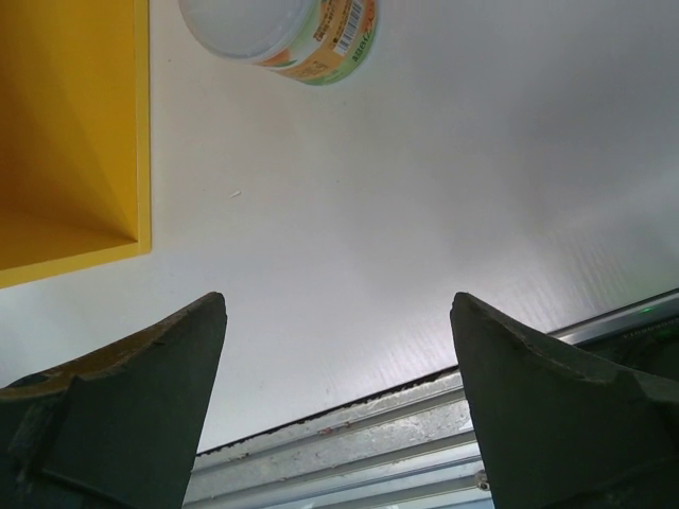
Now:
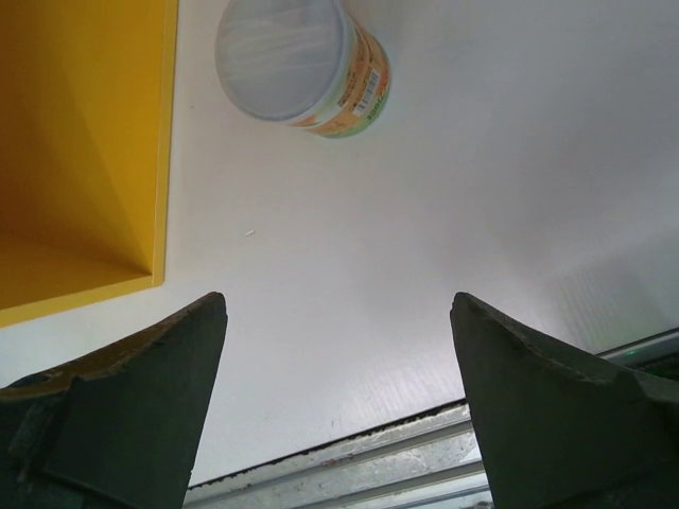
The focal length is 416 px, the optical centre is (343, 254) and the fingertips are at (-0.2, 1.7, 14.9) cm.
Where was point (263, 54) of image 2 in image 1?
out of view
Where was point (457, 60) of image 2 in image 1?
out of view
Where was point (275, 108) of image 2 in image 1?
[241, 43]
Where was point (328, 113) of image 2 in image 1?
[304, 50]
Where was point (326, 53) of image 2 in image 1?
out of view
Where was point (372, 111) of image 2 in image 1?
[358, 51]
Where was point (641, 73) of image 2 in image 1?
out of view
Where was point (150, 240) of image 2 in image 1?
[133, 205]
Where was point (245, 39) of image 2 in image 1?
out of view
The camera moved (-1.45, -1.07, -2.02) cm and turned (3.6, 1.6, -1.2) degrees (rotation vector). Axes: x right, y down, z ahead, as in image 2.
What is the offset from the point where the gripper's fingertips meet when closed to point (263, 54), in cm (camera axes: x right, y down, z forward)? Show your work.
In image 1: out of view, so can't triangulate
Estimated depth ≈ 20.9 cm
Right of the camera = (x - centre x) · depth / focal length = (263 - 343) · 20.9 / 416 = -4.0 cm
Down from the camera = (y - centre y) · depth / focal length = (54 - 254) · 20.9 / 416 = -10.0 cm
Offset = (right, down, depth) - fingertips = (-4.0, -10.0, 20.9) - (-0.2, 1.7, 14.9) = (-3.8, -11.7, 6.0) cm
Between the fingers? no
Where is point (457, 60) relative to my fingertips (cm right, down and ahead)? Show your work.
In image 1: out of view, so can't triangulate
Estimated depth ≈ 25.3 cm
Right of the camera ≈ 7.1 cm
Down from the camera ≈ -11.9 cm
Offset = (right, down, depth) - fingertips = (7.1, -11.9, 25.3) - (-0.2, 1.7, 14.9) = (7.3, -13.6, 10.4) cm
Between the fingers? no
